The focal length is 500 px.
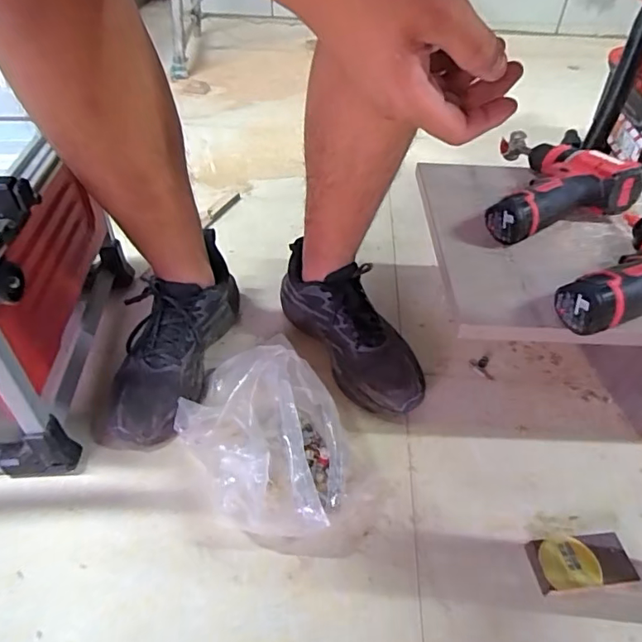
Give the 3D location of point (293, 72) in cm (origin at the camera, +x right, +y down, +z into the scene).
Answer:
(-9.1, -81.6, 163.1)

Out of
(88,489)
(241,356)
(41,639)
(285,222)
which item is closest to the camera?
(41,639)

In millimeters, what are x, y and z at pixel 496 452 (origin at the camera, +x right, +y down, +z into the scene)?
(214, 161, 606)

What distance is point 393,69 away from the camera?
0.895 ft

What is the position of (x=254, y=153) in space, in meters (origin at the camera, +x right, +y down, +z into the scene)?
(-0.156, -0.393, 1.166)

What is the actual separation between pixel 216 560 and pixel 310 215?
0.392 meters

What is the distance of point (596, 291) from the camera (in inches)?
16.20

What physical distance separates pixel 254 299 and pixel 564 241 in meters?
0.448

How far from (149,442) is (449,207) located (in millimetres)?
452

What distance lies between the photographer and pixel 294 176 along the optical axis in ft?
3.774

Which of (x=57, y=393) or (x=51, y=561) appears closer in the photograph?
(x=51, y=561)

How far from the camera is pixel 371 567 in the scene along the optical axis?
50.2 centimetres

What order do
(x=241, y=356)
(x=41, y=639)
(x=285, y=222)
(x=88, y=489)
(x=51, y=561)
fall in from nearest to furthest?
(x=41, y=639), (x=51, y=561), (x=88, y=489), (x=241, y=356), (x=285, y=222)

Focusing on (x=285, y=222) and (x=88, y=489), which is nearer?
(x=88, y=489)

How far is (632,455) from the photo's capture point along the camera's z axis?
609mm

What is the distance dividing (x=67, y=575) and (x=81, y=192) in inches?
17.99

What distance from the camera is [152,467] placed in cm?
57.4

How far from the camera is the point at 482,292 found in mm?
478

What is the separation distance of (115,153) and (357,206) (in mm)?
254

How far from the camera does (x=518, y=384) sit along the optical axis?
0.687 meters

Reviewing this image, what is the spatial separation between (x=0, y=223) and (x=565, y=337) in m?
0.487

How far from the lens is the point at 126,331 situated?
75.8cm

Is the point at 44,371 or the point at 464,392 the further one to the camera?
the point at 464,392
